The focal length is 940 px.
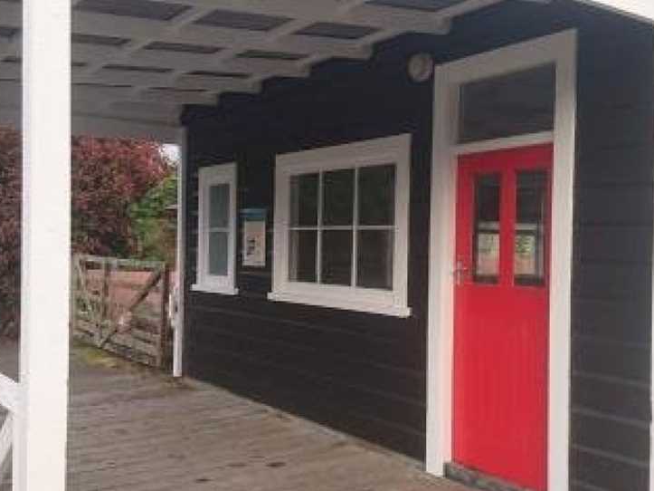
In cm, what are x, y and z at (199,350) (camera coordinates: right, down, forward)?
(-124, 102, 911)

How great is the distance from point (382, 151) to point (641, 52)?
214 centimetres

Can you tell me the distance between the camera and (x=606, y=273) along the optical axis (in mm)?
4586

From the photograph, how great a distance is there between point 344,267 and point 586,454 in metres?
2.57

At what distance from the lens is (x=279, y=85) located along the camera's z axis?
750cm

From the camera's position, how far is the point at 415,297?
19.3ft

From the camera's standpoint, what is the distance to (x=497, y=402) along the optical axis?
5.35 meters

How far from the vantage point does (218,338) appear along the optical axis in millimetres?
8680

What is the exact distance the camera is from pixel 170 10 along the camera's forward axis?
5.35 metres

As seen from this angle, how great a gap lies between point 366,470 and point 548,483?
129cm

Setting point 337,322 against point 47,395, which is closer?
point 47,395

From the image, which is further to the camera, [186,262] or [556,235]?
[186,262]

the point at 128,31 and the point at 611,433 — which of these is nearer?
the point at 611,433

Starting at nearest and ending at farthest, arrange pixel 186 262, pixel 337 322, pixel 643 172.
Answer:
pixel 643 172 → pixel 337 322 → pixel 186 262

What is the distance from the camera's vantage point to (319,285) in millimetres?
7066

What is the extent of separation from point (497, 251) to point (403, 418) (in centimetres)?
136

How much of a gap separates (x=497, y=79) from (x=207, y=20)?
173 centimetres

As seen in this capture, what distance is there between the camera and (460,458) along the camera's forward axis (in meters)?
5.62

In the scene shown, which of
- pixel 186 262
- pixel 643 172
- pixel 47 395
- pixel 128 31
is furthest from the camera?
pixel 186 262

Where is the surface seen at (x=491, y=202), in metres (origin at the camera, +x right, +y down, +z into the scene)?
(0.94, -0.25, 5.38)

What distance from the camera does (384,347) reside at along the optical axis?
20.4ft

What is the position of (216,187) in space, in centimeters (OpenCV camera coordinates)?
(-105, -55, 890)

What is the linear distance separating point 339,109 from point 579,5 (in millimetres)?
2386
